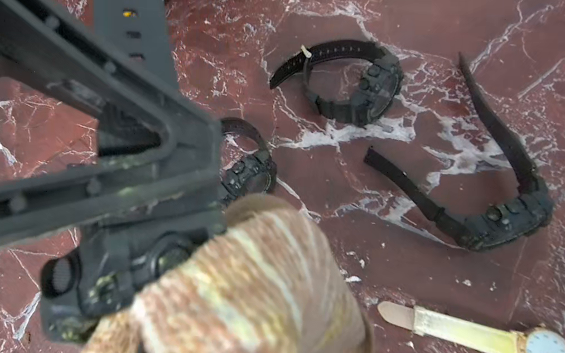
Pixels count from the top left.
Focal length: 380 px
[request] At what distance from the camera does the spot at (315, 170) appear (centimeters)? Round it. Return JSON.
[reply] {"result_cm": 36}
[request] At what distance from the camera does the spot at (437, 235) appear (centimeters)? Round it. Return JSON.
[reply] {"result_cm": 35}
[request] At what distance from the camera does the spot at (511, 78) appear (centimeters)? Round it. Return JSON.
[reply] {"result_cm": 38}
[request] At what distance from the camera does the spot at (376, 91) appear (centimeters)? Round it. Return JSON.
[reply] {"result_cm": 33}
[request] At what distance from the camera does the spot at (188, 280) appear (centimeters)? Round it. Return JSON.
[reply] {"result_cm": 8}
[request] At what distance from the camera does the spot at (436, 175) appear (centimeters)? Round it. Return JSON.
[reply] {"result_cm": 36}
